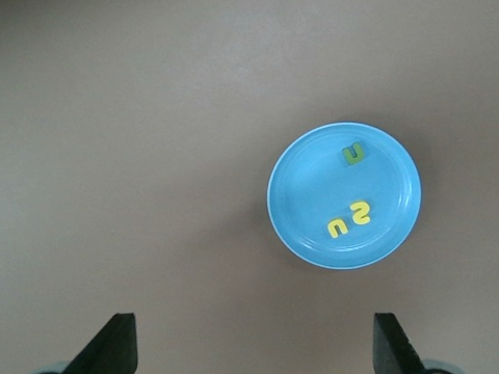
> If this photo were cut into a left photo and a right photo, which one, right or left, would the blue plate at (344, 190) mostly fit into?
right
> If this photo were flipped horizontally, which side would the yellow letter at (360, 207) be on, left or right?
left
